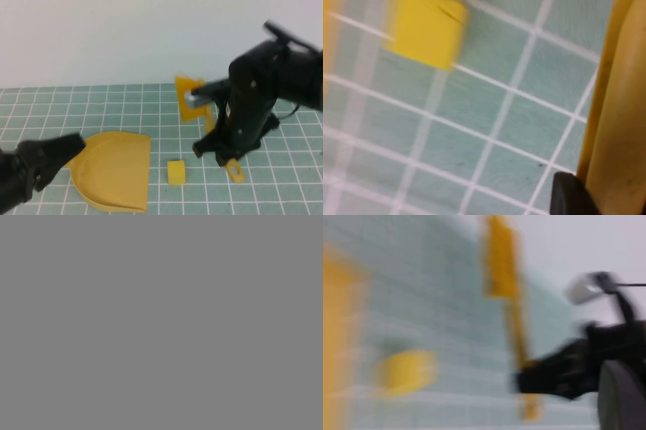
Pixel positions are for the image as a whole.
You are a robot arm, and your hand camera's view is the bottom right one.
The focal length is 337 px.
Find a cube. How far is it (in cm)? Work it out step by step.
Pixel: (407, 371)
Edge pixels: (403, 352), (410, 392)
Size in the image = sqrt((410 - 403)**2 + (392 - 352)**2) = 41 px
Physical size ~ 5.6 cm
Distance from the camera = focal length * physical size / size in the image = 337 * 5.6 / 41 = 46.0 cm
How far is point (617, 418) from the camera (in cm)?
7.7
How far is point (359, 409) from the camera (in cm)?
37.4
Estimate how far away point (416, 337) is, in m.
0.501
